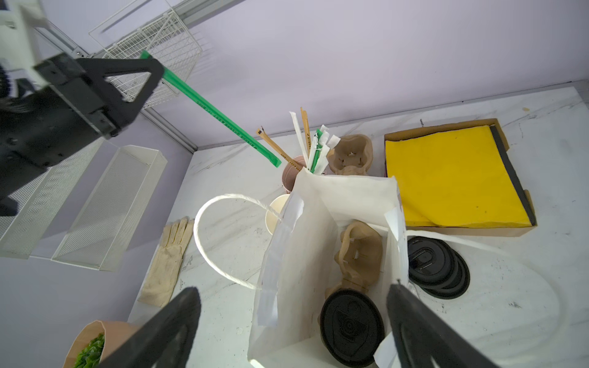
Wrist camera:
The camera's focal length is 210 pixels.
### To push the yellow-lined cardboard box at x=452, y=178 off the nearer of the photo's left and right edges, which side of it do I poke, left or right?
Left.

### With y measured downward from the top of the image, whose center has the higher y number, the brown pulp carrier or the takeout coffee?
The takeout coffee.

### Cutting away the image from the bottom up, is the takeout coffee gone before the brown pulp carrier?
Yes.

